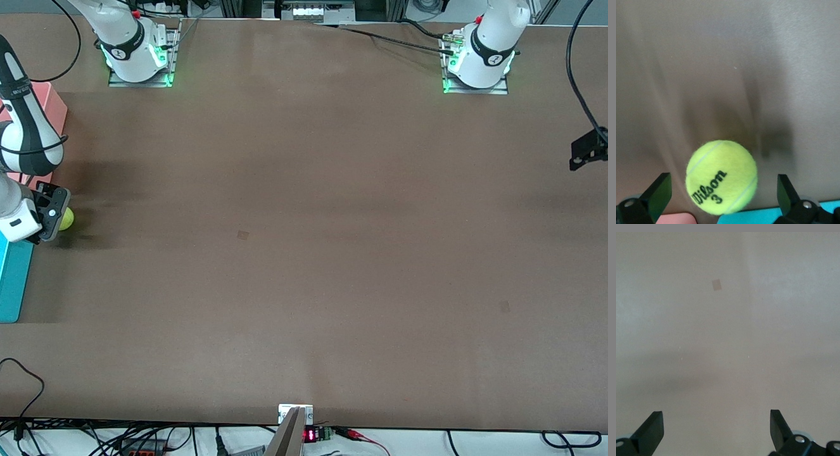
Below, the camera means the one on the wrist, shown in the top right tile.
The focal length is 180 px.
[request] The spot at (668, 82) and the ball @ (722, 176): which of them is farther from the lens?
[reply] spot at (668, 82)
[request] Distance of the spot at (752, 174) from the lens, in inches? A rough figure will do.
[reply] 6
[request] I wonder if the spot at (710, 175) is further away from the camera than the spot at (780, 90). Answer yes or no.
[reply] no
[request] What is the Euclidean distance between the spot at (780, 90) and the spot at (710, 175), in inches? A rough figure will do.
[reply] 4
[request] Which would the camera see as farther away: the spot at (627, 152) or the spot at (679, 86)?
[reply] spot at (627, 152)
